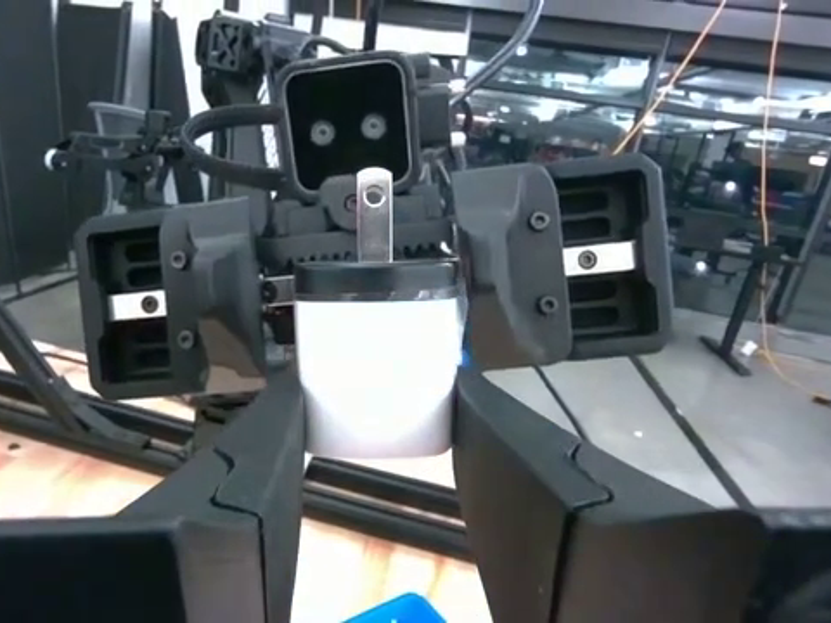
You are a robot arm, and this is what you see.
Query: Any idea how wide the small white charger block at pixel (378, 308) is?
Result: roughly 0.028 metres
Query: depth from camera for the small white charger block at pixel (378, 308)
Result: roughly 0.095 metres
